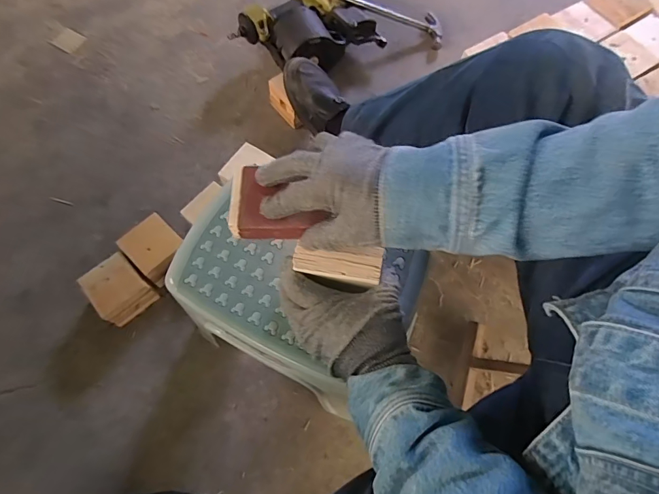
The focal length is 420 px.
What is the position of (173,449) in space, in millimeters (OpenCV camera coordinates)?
(-273, 356, 728)

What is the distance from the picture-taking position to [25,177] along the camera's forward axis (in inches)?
36.39

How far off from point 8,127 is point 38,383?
24.09 inches

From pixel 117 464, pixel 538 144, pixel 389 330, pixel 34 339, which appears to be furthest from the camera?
pixel 34 339

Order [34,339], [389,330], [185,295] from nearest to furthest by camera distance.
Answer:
[389,330] < [185,295] < [34,339]

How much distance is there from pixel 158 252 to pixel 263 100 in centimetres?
46.5

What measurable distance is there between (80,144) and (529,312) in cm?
98.3

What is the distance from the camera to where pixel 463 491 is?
0.286m

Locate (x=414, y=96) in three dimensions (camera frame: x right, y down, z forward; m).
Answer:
(0.135, -0.240, 0.662)

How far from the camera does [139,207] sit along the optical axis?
899 mm

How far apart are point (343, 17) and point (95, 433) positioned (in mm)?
1022

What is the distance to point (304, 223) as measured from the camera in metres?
0.414

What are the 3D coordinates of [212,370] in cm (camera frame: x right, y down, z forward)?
(-22.0, 23.2, 78.1)

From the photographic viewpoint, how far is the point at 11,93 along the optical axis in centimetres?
102.6

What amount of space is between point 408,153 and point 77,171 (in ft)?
2.804

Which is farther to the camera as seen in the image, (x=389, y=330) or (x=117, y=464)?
(x=117, y=464)

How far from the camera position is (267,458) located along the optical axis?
2.372 ft

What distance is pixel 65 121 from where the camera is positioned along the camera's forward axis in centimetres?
98.1

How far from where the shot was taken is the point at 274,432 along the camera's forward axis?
0.740 metres

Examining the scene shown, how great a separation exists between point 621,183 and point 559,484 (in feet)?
0.712

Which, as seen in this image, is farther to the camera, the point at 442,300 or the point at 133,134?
the point at 133,134

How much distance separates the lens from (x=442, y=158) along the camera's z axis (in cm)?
34.7

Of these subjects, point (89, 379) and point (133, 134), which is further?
point (133, 134)
